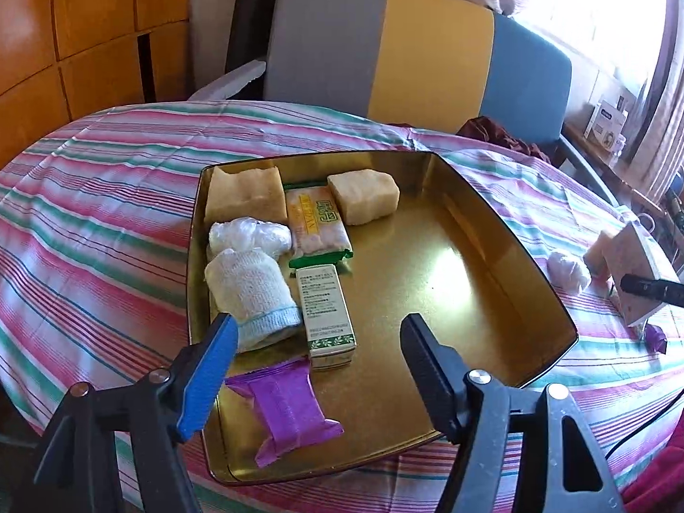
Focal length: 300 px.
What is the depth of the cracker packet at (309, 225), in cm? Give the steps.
Real span ≈ 5.0 cm
Edge pixels: (290, 228), (343, 222)
Apparent span = √((343 - 290)² + (228 - 222)²) = 53 px
Distance = focal length · real span / apparent span = 300 · 5.0 / 53 = 28.3 cm
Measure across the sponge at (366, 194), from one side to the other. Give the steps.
Real span ≈ 5.5 cm
Edge pixels: (358, 171), (375, 219)
Apparent span = √((375 - 358)² + (219 - 171)²) = 51 px
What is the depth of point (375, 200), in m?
0.291
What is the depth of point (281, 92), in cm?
95.5
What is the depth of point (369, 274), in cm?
26.5
